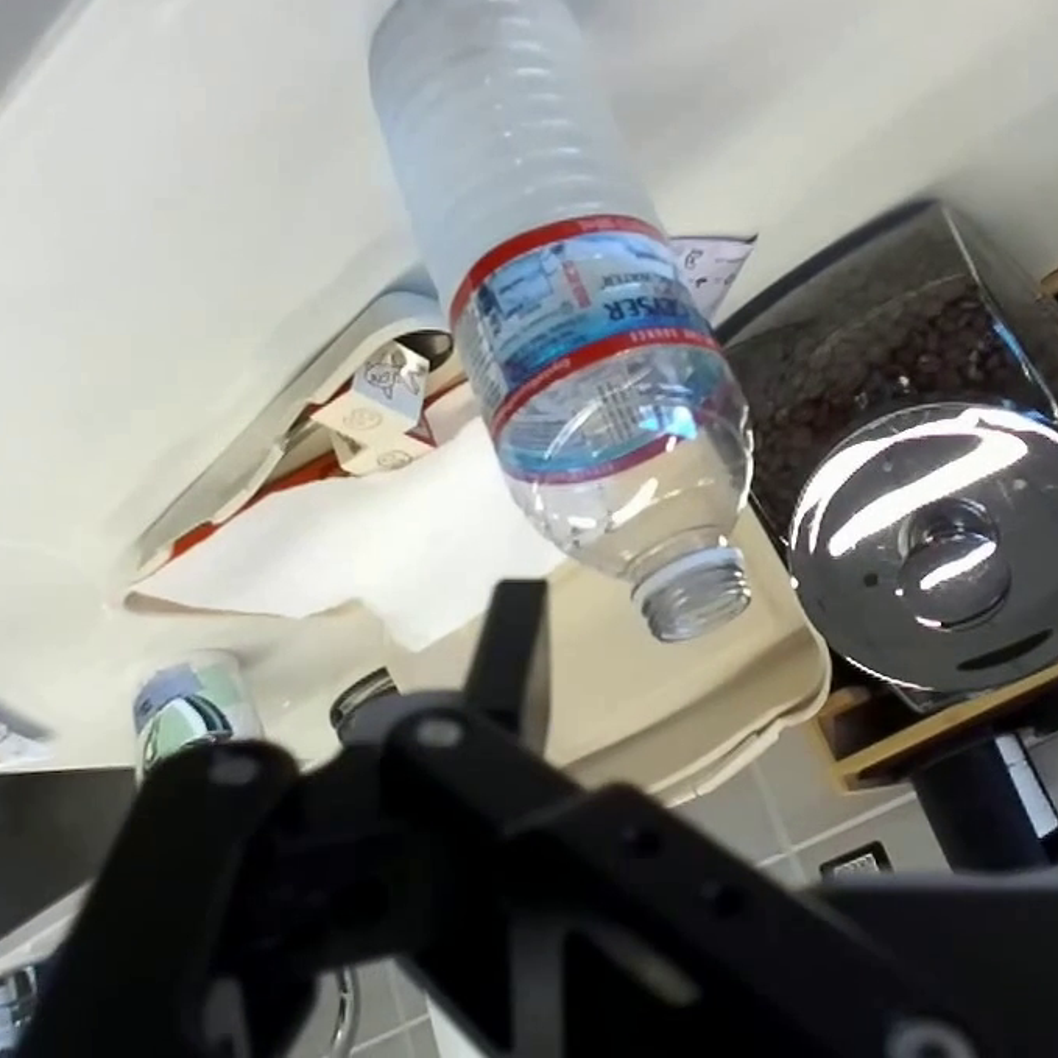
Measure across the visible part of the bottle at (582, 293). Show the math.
Actual size ≈ 5.8 cm
Edge pixels: (458, 349), (671, 254)
Size in pixels = √((671 - 458)² + (349 - 254)²) = 233 px
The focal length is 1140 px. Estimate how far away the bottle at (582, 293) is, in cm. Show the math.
Depth = focal length · actual size / size in pixels = 1140 · 5.8 / 233 = 28.4 cm
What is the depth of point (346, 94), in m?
0.335
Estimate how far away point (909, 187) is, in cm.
49.0
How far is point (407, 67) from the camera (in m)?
0.306
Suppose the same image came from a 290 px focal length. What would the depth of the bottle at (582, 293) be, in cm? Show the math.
Depth = focal length · actual size / size in pixels = 290 · 5.8 / 233 = 7.2 cm
